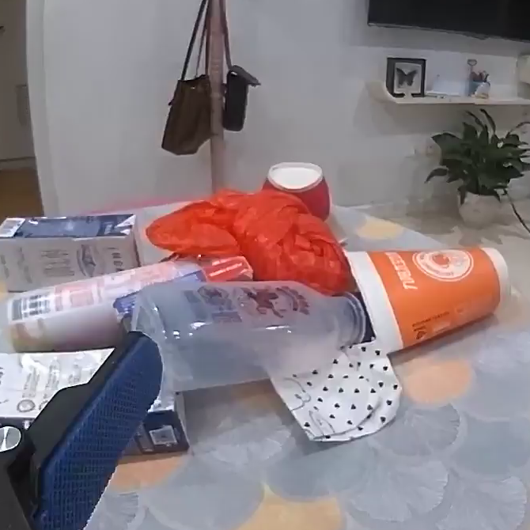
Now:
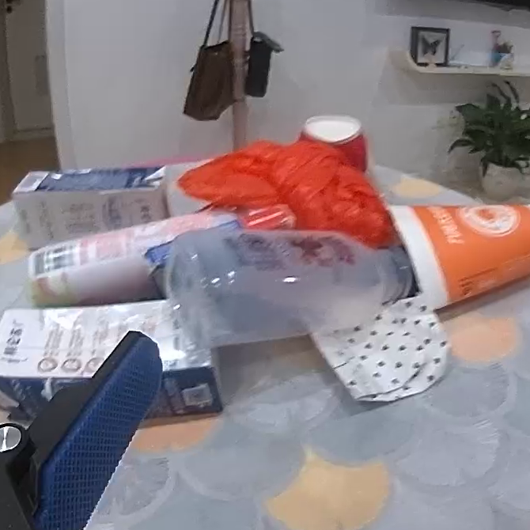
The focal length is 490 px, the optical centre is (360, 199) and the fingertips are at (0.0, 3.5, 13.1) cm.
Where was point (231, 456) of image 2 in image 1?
[194, 492]
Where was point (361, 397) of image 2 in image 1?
[316, 438]
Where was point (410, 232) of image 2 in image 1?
[366, 279]
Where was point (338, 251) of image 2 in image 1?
[293, 301]
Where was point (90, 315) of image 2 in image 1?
[65, 360]
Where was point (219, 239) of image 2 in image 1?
[180, 292]
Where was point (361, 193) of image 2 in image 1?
[319, 241]
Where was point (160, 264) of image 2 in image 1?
[127, 314]
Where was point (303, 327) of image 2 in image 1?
[262, 372]
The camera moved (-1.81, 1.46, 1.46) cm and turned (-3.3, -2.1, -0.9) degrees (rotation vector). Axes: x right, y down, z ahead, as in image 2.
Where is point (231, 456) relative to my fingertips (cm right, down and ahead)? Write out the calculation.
Same point in image 1: (194, 492)
Lens distortion: too large to triangulate
Estimated depth: about 20.9 cm
Right of the camera: about -6.3 cm
Down from the camera: about 12.5 cm
From the fingertips = (right, down, depth) - fingertips = (-6.3, 12.5, 20.9) - (0.0, 3.5, 13.1) = (-6.3, 9.0, 7.8) cm
Would closing now pinch that exact spot? no
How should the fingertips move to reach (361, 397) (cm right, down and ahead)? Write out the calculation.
Same point in image 1: (316, 438)
Lens distortion: too large to triangulate
Estimated depth: about 24.3 cm
Right of the camera: about 0.1 cm
Down from the camera: about 10.4 cm
From the fingertips = (right, down, depth) - fingertips = (0.1, 10.4, 24.3) - (0.0, 3.5, 13.1) = (0.1, 6.9, 11.2) cm
Would closing now pinch that exact spot? no
